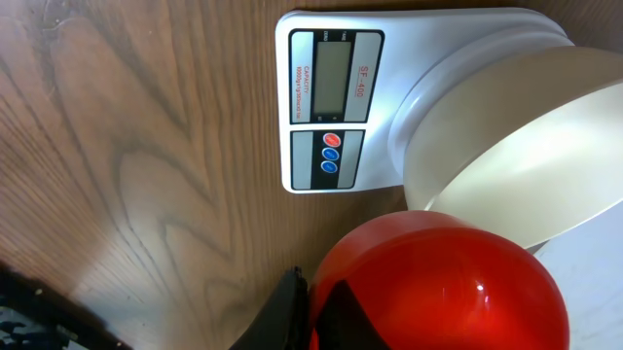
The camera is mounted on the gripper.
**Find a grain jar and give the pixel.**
I can't see the grain jar here.

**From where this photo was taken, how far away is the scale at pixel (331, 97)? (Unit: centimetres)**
Looks like 21.0 cm.

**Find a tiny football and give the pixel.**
I can't spot any tiny football.

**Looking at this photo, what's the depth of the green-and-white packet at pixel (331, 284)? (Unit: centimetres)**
I don't see the green-and-white packet anywhere in the frame.

